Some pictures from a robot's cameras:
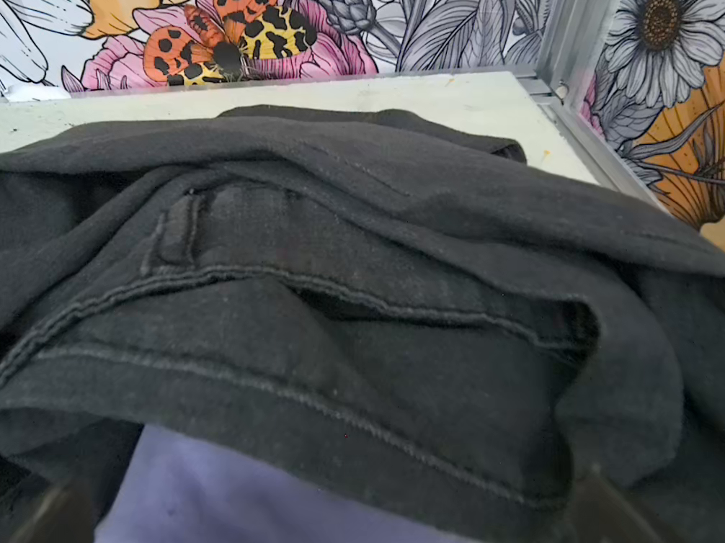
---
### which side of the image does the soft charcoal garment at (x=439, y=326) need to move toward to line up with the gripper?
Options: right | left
left

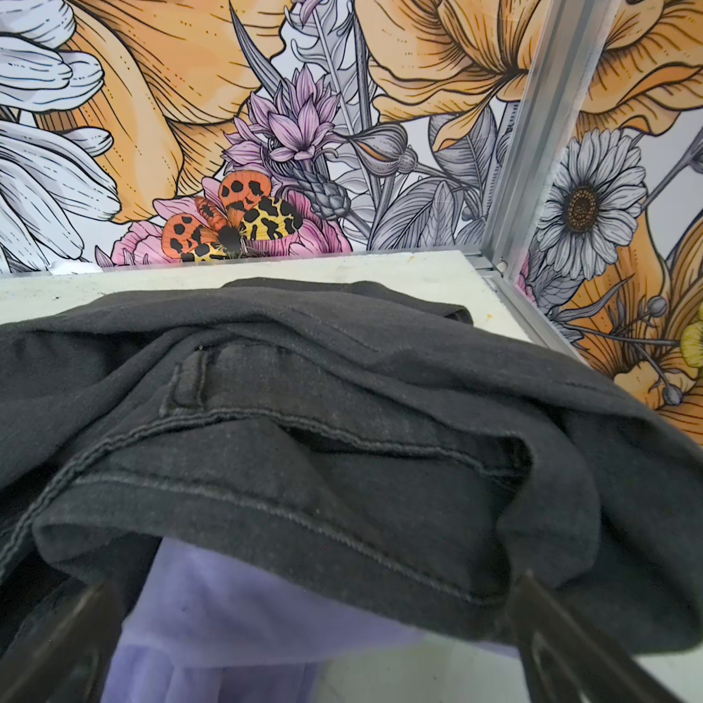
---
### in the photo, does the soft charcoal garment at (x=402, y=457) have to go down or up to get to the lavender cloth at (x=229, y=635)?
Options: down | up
down

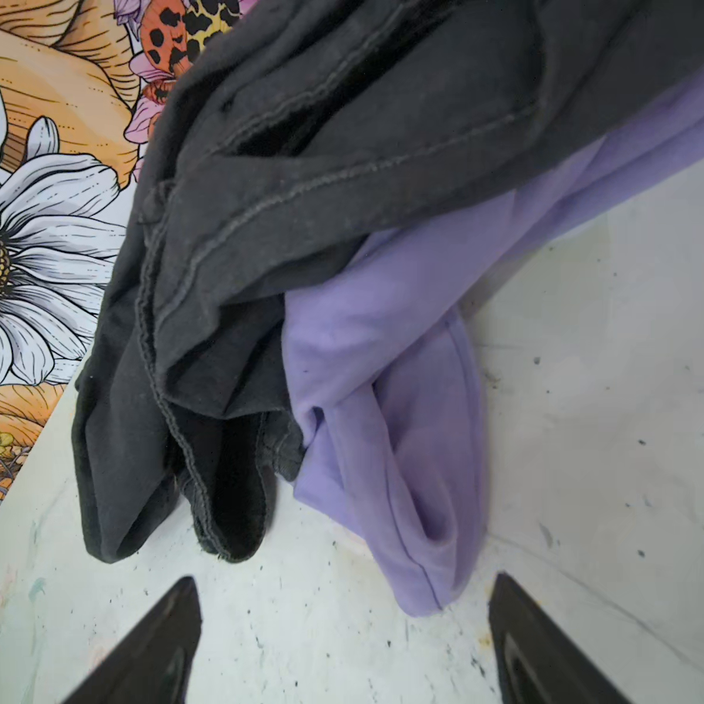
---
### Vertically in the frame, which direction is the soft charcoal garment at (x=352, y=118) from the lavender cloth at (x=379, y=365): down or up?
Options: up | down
up

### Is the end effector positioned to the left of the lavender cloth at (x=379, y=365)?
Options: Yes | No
Yes

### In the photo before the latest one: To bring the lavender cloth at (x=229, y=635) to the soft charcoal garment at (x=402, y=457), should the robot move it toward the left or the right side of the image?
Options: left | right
right

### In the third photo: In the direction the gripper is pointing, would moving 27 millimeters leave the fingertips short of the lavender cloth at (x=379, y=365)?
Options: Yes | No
Yes

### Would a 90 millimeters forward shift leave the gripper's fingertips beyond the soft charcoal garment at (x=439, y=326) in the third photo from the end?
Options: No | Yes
Yes

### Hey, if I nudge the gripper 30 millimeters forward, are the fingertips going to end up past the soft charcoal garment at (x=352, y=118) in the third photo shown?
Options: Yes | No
No

